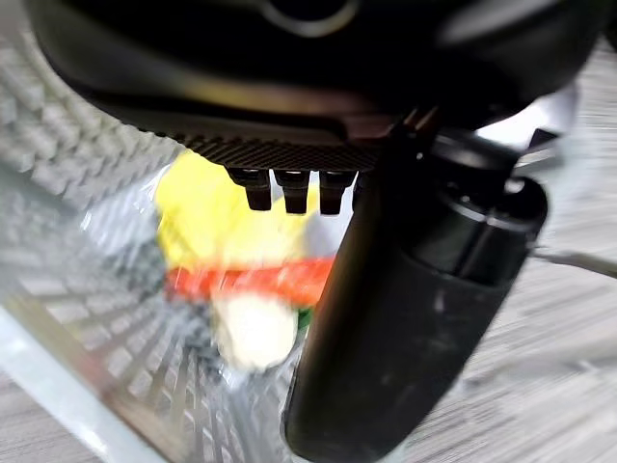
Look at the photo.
Query: I need to know if the spot at pixel column 515, row 223 is closer than 30 millimeters to the camera.
Result: No.
Query: Tell me the distance from the viewpoint to the spot at pixel column 390, row 421.
Result: 77 millimeters or so.
Query: Estimate how far the spot at pixel column 515, row 223 lies from the spot at pixel column 338, row 422 in the physical scene.
Result: They're about 69 millimeters apart.
